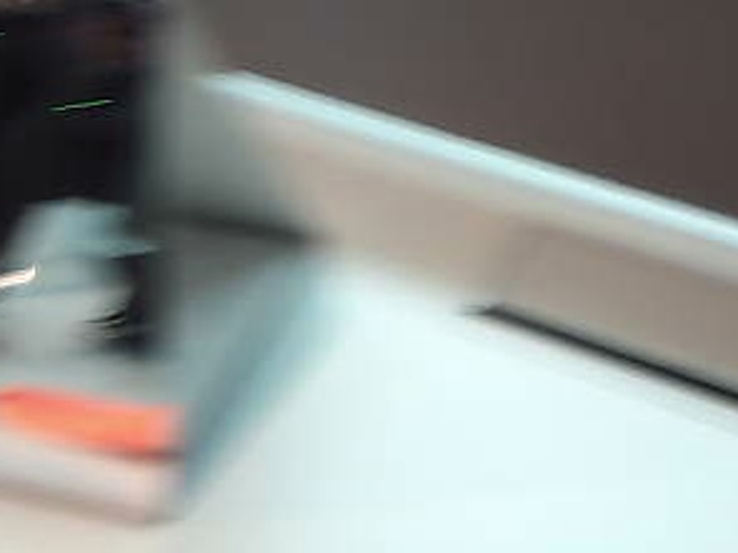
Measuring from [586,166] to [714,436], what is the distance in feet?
0.65

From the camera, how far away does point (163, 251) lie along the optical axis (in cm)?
48.8

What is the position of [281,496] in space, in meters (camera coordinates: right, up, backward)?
(-0.040, -0.101, -0.527)

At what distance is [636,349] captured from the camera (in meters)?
0.60

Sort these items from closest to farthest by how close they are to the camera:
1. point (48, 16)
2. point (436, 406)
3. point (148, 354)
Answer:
point (48, 16), point (148, 354), point (436, 406)

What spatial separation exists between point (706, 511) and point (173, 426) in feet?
0.80

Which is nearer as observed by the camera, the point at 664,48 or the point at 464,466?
the point at 464,466

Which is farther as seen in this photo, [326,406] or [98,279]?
[326,406]

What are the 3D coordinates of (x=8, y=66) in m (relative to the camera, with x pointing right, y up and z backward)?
(-0.138, 0.081, -0.455)

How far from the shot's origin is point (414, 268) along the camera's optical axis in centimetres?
65.7

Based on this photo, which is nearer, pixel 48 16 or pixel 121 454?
pixel 48 16

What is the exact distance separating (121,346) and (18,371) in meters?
0.05

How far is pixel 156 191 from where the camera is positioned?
1.542 ft

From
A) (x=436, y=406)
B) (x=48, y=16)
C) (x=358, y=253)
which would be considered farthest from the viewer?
(x=358, y=253)

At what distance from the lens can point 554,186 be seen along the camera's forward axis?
2.309ft

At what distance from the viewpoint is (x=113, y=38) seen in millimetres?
440

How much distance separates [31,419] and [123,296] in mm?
81

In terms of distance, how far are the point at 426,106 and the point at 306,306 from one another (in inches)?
6.45

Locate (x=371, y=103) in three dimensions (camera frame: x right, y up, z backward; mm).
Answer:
(2, 111, -736)

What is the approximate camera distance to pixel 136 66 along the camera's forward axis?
0.44m

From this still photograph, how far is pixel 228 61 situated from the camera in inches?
30.66

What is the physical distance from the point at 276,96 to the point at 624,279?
29.5 centimetres

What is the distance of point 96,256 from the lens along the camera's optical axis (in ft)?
1.58
